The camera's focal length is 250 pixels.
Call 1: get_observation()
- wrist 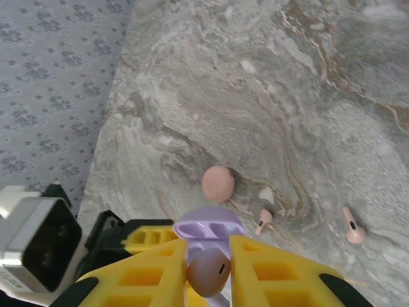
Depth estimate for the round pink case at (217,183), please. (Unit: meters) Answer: 0.329 m
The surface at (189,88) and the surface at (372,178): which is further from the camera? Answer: the surface at (189,88)
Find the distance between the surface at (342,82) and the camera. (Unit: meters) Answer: 0.259 m
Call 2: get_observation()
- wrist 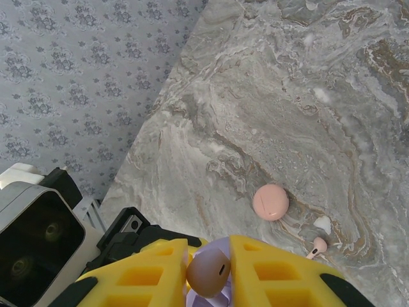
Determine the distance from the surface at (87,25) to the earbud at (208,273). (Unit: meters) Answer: 0.660 m
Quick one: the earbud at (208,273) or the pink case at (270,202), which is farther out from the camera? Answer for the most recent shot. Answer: the pink case
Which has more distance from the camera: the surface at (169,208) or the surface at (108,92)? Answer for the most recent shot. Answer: the surface at (108,92)
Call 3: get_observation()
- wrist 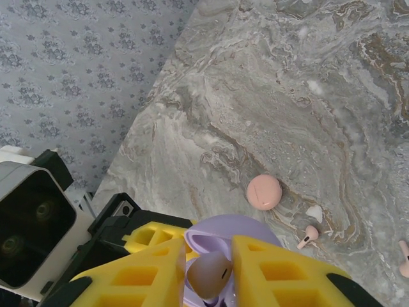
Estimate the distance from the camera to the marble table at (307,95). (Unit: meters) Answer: 0.365 m
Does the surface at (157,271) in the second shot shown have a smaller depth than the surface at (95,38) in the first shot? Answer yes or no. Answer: yes
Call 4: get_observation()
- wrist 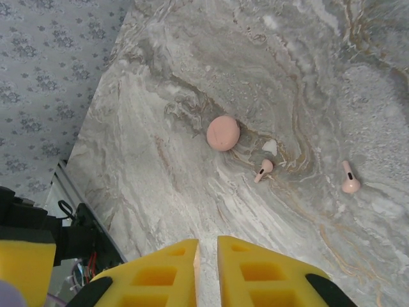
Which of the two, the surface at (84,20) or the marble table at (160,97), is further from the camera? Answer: the surface at (84,20)
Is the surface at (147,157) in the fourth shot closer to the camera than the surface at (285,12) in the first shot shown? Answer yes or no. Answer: no
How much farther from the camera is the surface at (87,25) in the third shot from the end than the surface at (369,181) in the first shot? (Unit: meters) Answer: 0.349 m
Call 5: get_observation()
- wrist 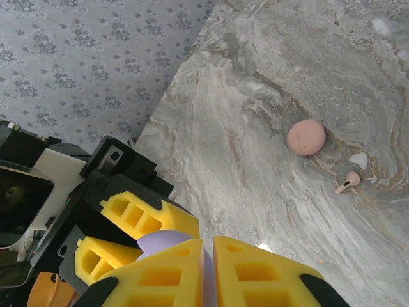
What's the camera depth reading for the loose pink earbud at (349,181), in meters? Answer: 0.282 m
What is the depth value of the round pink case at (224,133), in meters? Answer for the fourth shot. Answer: 0.337 m
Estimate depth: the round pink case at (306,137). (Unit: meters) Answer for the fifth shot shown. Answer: 0.328 m
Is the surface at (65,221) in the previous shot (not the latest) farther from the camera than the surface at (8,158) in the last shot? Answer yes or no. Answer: yes
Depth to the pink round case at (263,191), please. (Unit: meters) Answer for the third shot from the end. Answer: 0.338 m
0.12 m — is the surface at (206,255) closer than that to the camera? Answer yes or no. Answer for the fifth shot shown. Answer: yes
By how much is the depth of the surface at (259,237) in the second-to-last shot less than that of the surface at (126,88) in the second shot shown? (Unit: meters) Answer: 0.381 m
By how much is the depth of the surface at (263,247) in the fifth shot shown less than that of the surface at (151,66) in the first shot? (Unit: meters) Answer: 0.185 m
